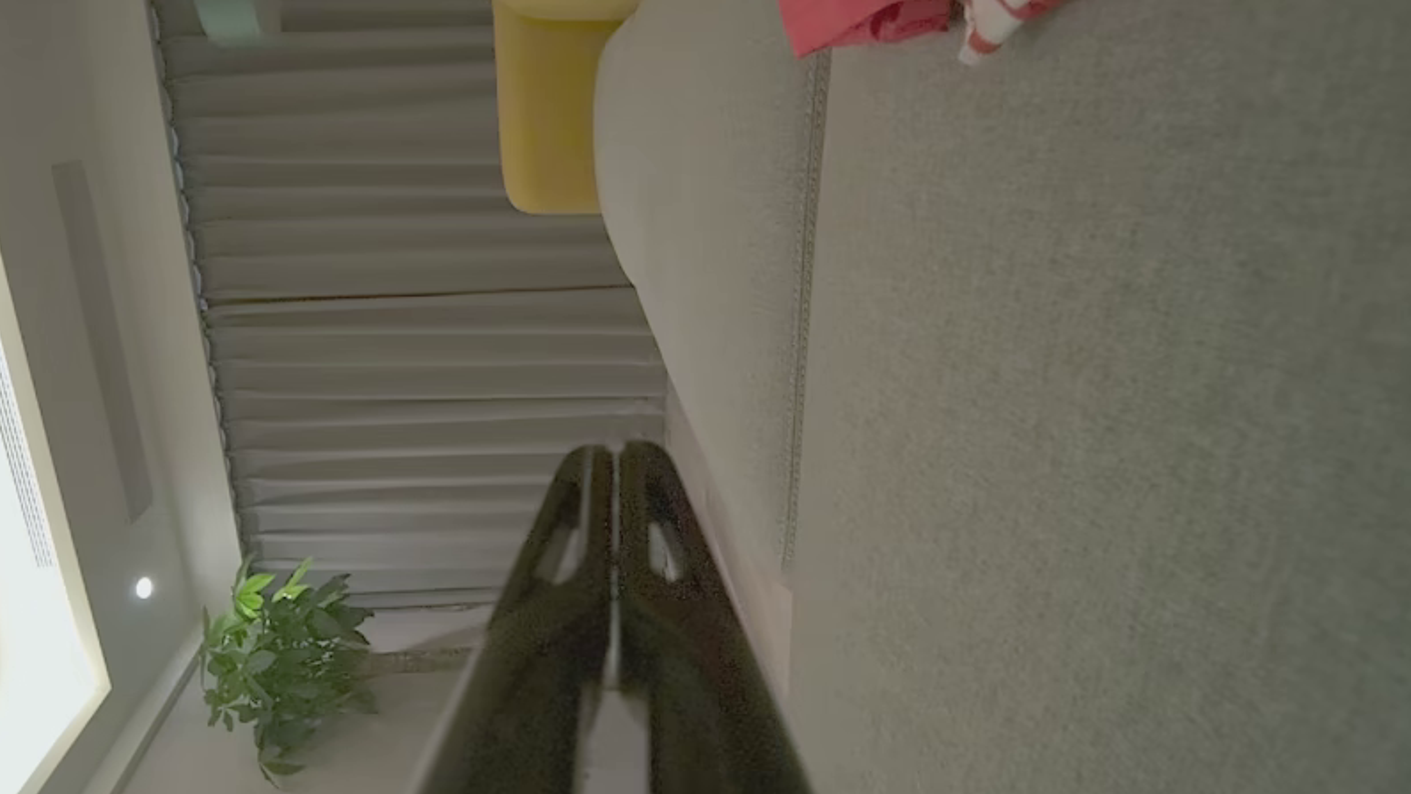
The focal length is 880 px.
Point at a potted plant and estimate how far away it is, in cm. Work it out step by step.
Location: (286, 647)
Endpoints: (235, 596), (330, 717)
Size in the image = √((330 - 235)² + (717 - 596)²) = 154 px
Actual size ≈ 57.9 cm
Depth = focal length × actual size / size in the image = 880 × 57.9 / 154 = 330.9 cm
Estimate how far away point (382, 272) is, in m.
3.595
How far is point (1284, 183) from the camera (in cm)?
13.8
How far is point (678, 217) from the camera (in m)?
0.919
